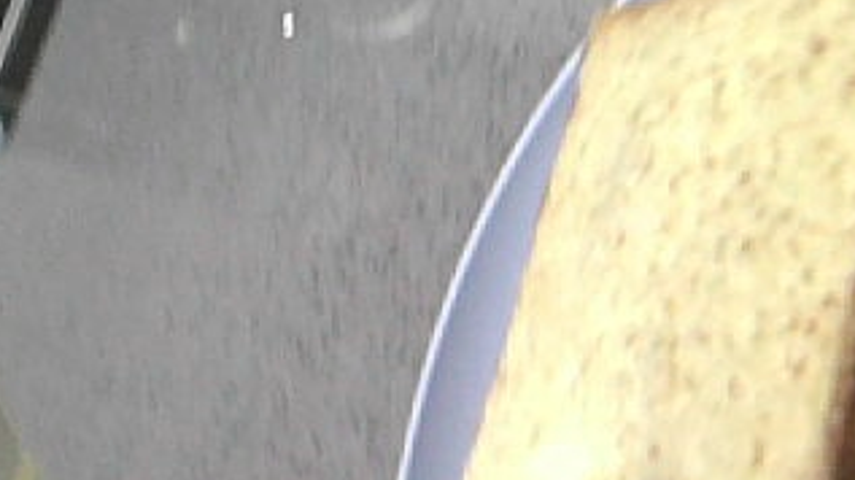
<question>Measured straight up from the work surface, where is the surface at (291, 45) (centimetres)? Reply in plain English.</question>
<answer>It's 0.0 cm up.</answer>
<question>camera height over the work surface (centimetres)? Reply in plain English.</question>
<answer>It's 17.3 cm up.</answer>
